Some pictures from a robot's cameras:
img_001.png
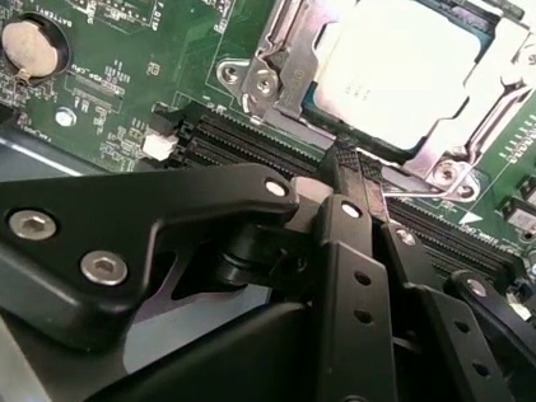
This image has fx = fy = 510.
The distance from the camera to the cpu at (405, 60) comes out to 15 centimeters.
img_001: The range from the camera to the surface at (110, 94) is 19 centimeters.
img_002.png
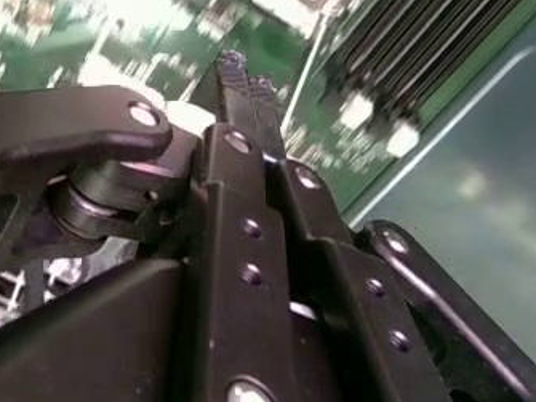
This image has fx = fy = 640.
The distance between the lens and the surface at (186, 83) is 22 centimeters.
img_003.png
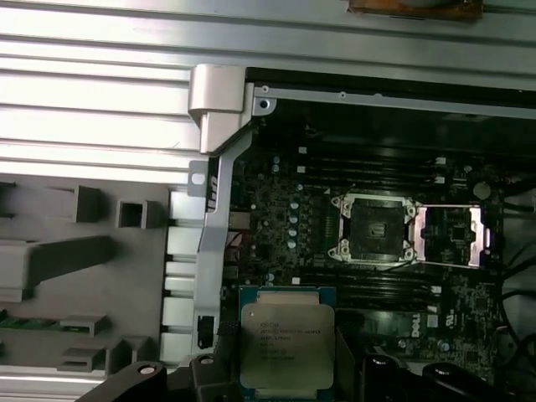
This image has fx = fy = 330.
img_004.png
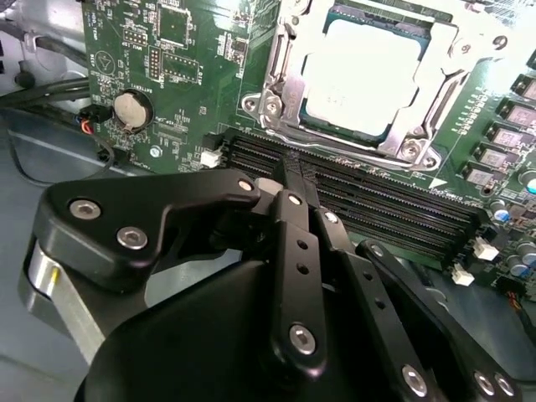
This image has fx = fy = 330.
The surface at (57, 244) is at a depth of 7 centimeters.
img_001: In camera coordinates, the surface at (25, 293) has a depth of 7 centimeters.
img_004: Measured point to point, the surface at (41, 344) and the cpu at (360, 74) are 17 centimeters apart.
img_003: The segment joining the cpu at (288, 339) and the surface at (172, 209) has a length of 26 centimeters.
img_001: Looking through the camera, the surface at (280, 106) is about 17 centimeters away.
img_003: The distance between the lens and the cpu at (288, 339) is 15 centimeters.
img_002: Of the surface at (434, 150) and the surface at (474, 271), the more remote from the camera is the surface at (434, 150).
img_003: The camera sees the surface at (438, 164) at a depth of 35 centimeters.
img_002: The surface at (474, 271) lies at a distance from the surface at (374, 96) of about 6 centimeters.
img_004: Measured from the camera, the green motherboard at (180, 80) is 17 centimeters away.
